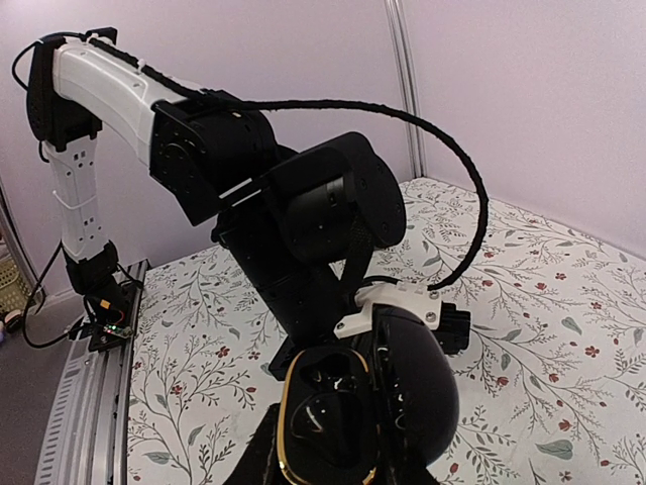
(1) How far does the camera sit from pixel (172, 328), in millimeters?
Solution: 465 mm
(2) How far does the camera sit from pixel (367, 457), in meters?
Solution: 0.06 m
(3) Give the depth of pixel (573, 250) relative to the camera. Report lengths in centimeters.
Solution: 43 cm
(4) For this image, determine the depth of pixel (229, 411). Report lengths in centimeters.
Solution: 31 cm
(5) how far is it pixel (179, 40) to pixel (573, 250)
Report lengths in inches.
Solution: 32 in
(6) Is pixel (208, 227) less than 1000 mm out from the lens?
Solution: Yep
